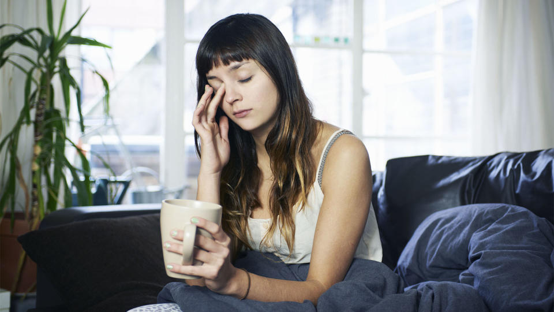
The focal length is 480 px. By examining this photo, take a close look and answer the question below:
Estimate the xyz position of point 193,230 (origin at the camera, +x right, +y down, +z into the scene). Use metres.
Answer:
(-0.12, 0.11, 0.68)

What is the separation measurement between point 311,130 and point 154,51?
4.05 metres

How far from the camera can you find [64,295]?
1369 mm

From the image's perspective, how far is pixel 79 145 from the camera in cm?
319

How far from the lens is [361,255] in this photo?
4.12 feet

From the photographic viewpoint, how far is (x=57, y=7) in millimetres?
2867

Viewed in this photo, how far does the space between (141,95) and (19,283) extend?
3.10 metres

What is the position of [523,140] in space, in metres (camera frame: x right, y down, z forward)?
(1.83, -0.11, 3.56)

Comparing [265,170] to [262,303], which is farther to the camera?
[265,170]

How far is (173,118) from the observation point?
3.27m

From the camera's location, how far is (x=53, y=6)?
9.36 ft

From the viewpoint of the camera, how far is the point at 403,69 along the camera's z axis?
3.75 m

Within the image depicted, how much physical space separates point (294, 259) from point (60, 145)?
1480 millimetres

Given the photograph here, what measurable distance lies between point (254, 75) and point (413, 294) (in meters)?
0.61

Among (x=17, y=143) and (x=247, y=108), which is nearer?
(x=247, y=108)

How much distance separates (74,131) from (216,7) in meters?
1.29

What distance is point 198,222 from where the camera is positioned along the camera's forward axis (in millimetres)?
692

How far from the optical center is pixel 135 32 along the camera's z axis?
4500mm

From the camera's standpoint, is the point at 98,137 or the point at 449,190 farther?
the point at 98,137

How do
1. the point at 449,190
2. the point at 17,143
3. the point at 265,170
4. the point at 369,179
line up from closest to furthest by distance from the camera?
the point at 369,179, the point at 265,170, the point at 449,190, the point at 17,143

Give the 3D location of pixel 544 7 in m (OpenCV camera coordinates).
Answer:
(1.99, -1.10, 3.55)

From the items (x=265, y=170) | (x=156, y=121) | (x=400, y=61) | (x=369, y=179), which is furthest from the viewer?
(x=156, y=121)

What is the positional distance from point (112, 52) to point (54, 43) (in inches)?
88.2
